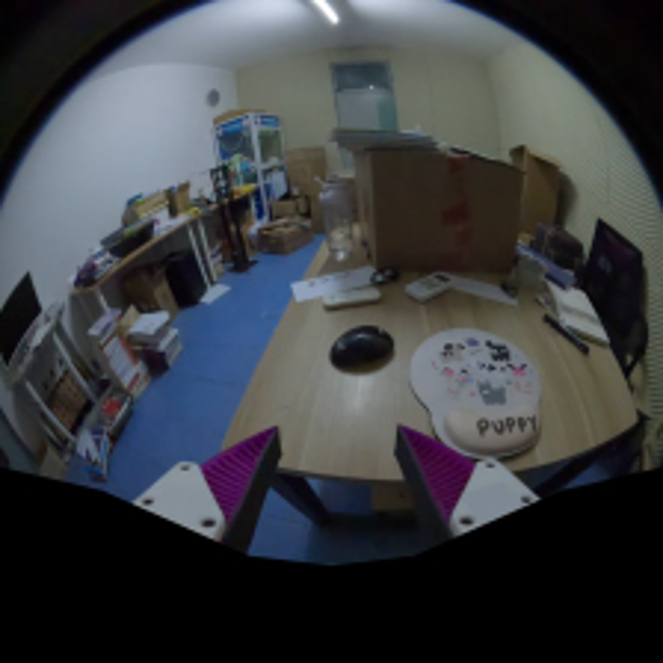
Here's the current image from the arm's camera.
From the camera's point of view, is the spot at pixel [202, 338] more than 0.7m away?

yes

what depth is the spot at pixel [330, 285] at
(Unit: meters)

0.61m

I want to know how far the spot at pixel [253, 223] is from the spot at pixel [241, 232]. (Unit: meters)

0.53m

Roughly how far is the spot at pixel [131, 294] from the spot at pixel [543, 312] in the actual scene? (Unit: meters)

2.55m

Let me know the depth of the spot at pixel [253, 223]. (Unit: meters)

3.00m

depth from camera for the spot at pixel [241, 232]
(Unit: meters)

2.56m

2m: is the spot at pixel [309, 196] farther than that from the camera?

yes

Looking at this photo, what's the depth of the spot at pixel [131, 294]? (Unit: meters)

1.70m

